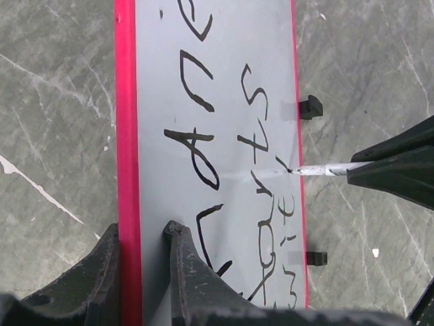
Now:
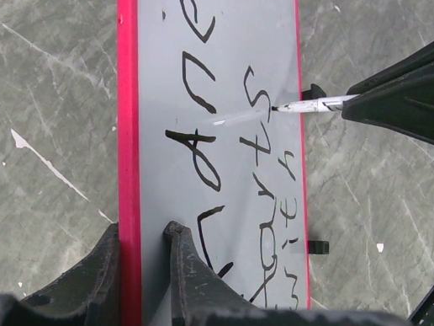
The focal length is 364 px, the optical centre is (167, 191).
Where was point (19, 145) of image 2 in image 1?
[8, 170]
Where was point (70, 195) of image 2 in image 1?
[64, 219]
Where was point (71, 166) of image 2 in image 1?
[64, 189]
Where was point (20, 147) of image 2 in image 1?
[9, 173]
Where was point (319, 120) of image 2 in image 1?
[310, 129]
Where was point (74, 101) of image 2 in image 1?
[63, 122]
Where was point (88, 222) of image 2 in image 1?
[85, 247]
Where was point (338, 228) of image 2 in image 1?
[334, 236]
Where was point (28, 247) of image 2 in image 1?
[23, 276]
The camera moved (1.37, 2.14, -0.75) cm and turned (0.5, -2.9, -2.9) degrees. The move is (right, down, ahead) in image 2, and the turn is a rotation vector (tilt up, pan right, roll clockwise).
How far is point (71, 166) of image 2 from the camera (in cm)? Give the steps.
Match in image 1: (64, 189)
Lens distortion: small
Corrected for the turn = (64, 189) rotated by (-0.5, 2.9, 2.9) degrees = (84, 188)
Disparity in y = 188 - 166 = 22 px
Pixels from centre = 188 - 191 = -3 px
Depth = (focal length · move down - pixels from centre · move ahead) / disparity = (364 · 2.14 - (-3) · (-0.75)) / 22 = (778.96 - 2.25) / 22 = 776.71 / 22 = 35.3 cm
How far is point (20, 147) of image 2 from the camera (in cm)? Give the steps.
Match in image 1: (9, 173)
Lens distortion: small
Corrected for the turn = (9, 173) rotated by (-0.5, 2.9, 2.9) degrees = (32, 169)
Disparity in y = 169 - 147 = 22 px
Pixels from centre = 169 - 191 = -22 px
Depth = (focal length · move down - pixels from centre · move ahead) / disparity = (364 · 2.14 - (-22) · (-0.75)) / 22 = (778.96 - 16.5) / 22 = 762.46 / 22 = 34.7 cm
